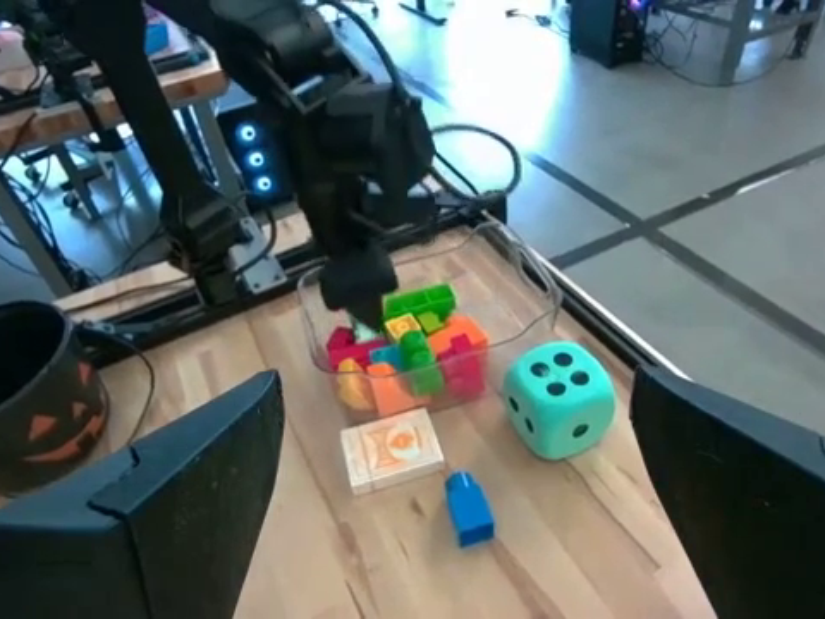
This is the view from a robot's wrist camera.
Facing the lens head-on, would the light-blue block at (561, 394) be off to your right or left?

left

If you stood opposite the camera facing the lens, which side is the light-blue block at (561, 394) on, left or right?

left

